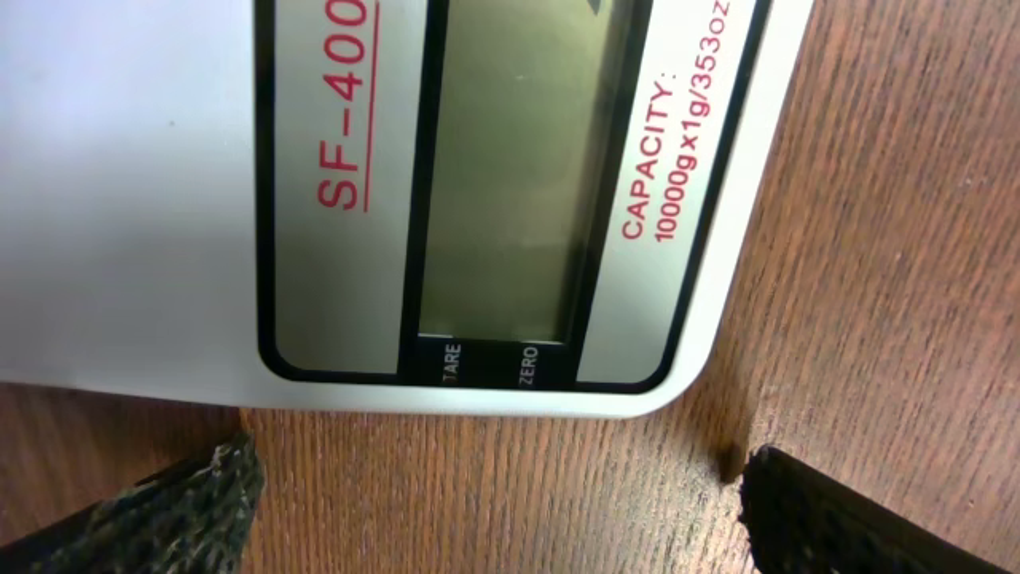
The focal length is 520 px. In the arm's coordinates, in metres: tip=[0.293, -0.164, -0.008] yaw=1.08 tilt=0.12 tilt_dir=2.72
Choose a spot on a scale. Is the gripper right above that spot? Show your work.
Scale: at (408, 222)
Spot straight below the gripper: (506, 459)
Offset right in the image ~ -0.012 m
Offset up in the image ~ 0.049 m
Image right, in the arm's axes = (cos(yaw), sin(yaw)) = (cos(1.08), sin(1.08)) = (0.471, 0.882)
Image up, in the arm's axes = (-sin(yaw), cos(yaw)) = (-0.882, 0.471)
Move = offset right * image right + offset up * image up = -0.012 * (0.471, 0.882) + 0.049 * (-0.882, 0.471) = (-0.049, 0.012) m
New position = tip + move = (0.293, -0.164) + (-0.049, 0.012) = (0.244, -0.152) m
Length of the move = sqrt((-0.049)**2 + 0.012**2) = 0.050 m
Lined up (within 0.02 m)? 0.050 >= 0.02, so no
